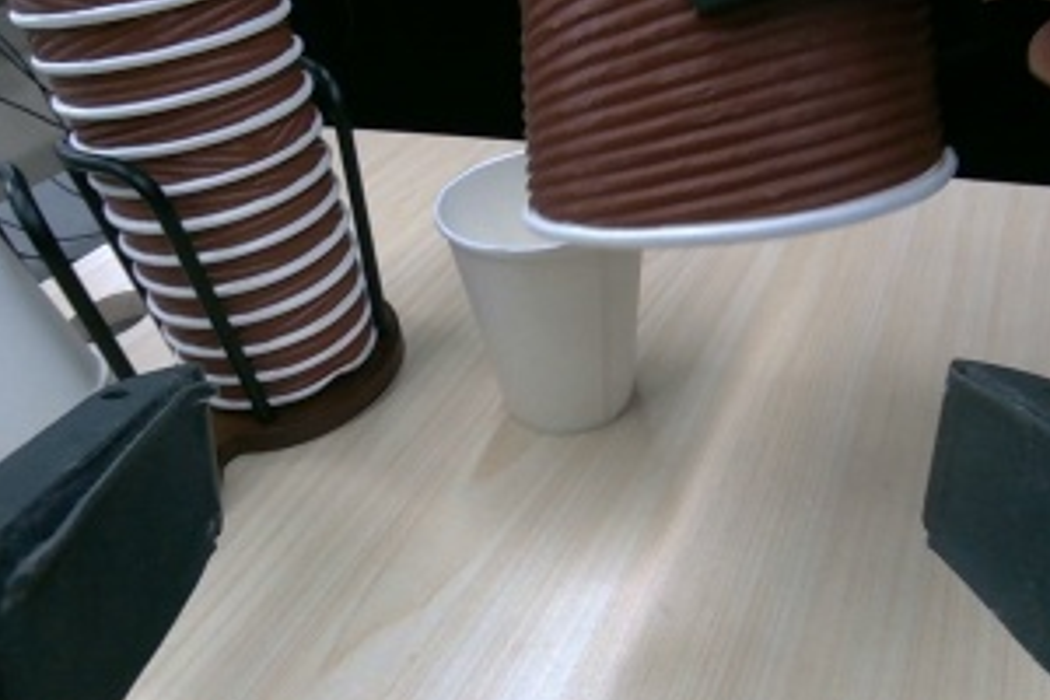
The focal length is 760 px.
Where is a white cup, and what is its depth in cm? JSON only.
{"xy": [554, 292], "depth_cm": 24.6}
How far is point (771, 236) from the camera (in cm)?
13.1
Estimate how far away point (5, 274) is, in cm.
23.2
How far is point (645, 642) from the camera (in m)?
0.223
